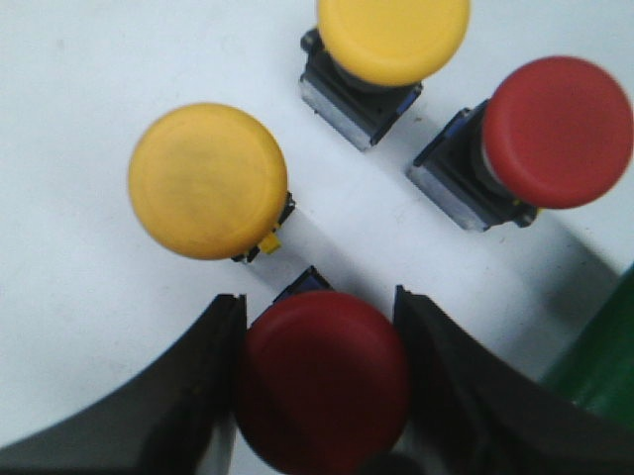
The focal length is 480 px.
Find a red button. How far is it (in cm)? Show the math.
Pixel: (558, 128)
Opposite edges: (558, 56), (558, 207)
Span in the image = 207 - 56 = 151 px
Actual span ~ 3.7 cm
Depth = focal length * actual span / span in the image = 480 * 3.7 / 151 = 11.8 cm
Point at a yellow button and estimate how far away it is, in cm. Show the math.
Pixel: (208, 175)
Opposite edges: (129, 181), (286, 181)
Span in the image = 286 - 129 = 157 px
Actual span ~ 3.7 cm
Depth = focal length * actual span / span in the image = 480 * 3.7 / 157 = 11.3 cm
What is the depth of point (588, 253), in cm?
19.5
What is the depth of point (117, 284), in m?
0.185
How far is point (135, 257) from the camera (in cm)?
18.6
